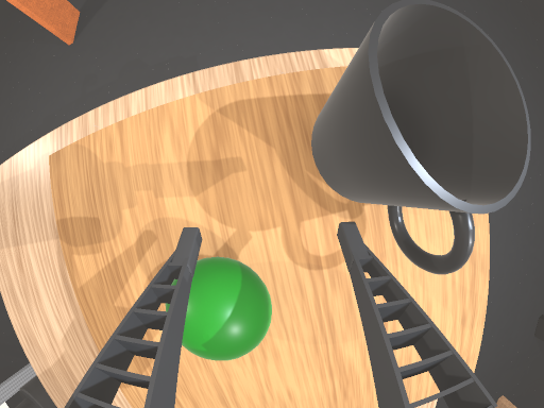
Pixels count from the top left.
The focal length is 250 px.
**Question:** What is the distance between the camera and the spot at x=209, y=260? Roughly is fine. Use a full sentence.
**Answer:** The camera depth at the spot at x=209, y=260 is 5 inches.

**Question:** What is the distance between the camera and the mug located at x=438, y=119? Roughly is fine. Use a full sentence.
**Answer:** The camera depth at the mug located at x=438, y=119 is 5 inches.

**Question:** What is the distance between the camera and the ball located at x=225, y=310? Roughly is fine. Use a full sentence.
**Answer:** The camera depth at the ball located at x=225, y=310 is 4 inches.

**Question:** What is the distance between the camera and the spot at x=50, y=101? Roughly is fine. Use a full sentence.
**Answer:** The camera depth at the spot at x=50, y=101 is 39 inches.

**Question:** What is the distance between the camera and the spot at x=526, y=95? Roughly is fine. Use a full sentence.
**Answer:** The camera depth at the spot at x=526, y=95 is 39 inches.

**Question:** What is the distance between the camera and the spot at x=176, y=230? Roughly is fine. Use a full sentence.
**Answer:** The camera depth at the spot at x=176, y=230 is 7 inches.

**Question:** What distance is the spot at x=308, y=153 from the camera at? Roughly is fine. Use a full sentence.
**Answer:** Judging by eye, the spot at x=308, y=153 is 7 inches from the camera.

**Question:** distance camera the spot at x=17, y=150
Roughly is fine. Use a full sentence.
**Answer:** Judging by eye, the spot at x=17, y=150 is 39 inches from the camera.

